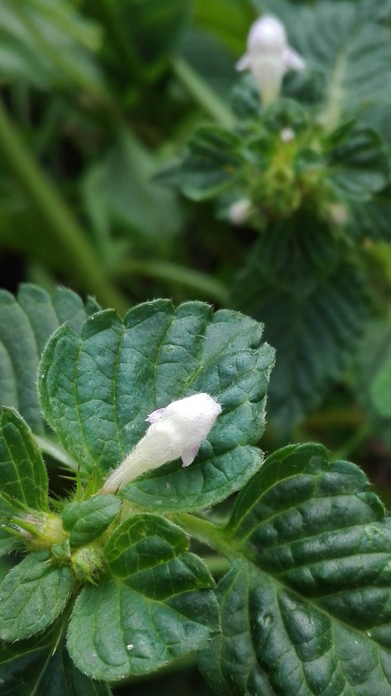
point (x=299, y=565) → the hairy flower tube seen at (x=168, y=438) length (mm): 20
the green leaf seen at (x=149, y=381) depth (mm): 112
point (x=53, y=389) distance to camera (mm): 112
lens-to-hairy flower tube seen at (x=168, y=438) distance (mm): 106
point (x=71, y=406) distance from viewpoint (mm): 112
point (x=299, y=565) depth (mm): 111
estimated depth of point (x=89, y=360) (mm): 113
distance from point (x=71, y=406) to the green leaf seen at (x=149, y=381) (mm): 9
